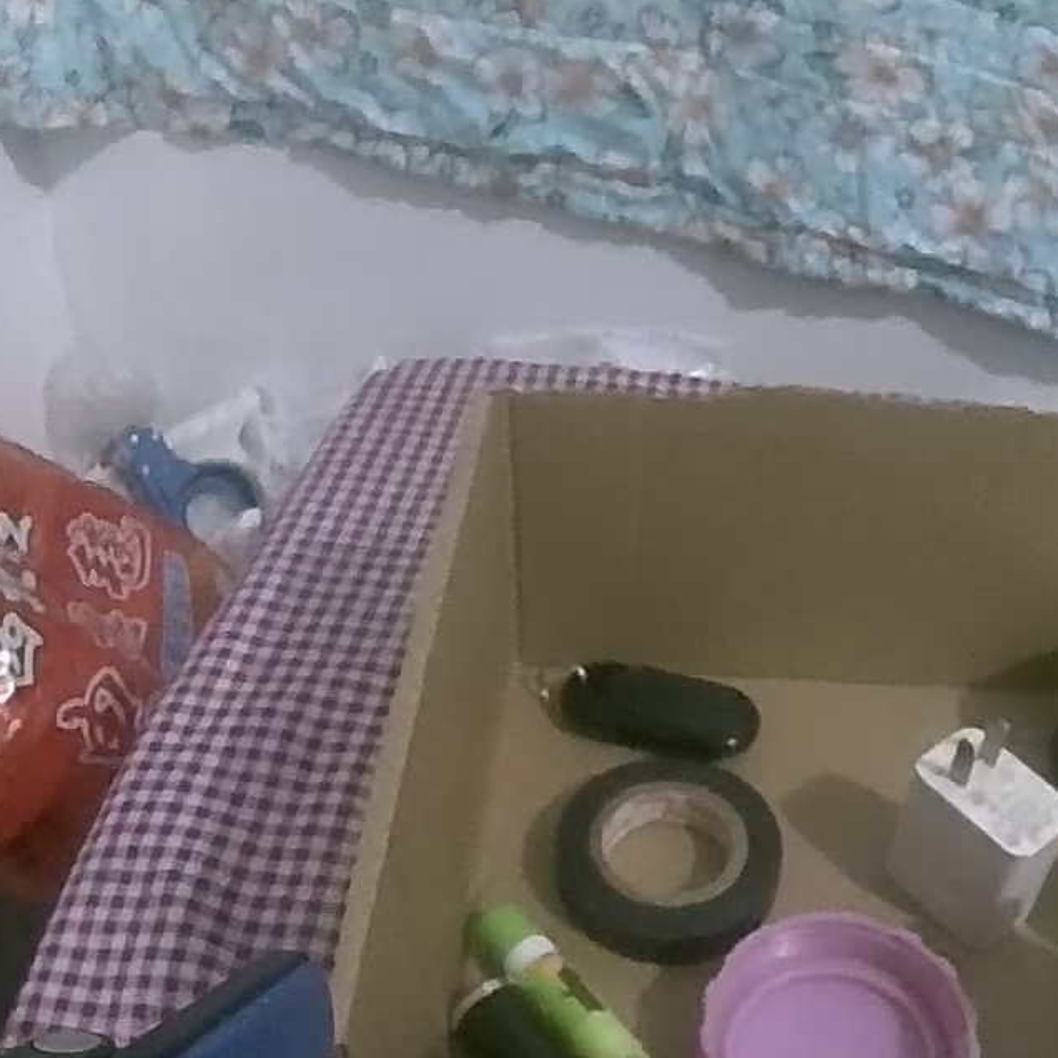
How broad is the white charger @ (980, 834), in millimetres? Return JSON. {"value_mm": 47}
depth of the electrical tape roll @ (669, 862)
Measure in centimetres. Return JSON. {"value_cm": 36.4}
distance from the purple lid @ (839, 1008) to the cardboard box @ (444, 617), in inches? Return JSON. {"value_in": 5.8}
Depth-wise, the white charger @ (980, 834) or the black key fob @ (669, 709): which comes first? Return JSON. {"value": "white charger"}
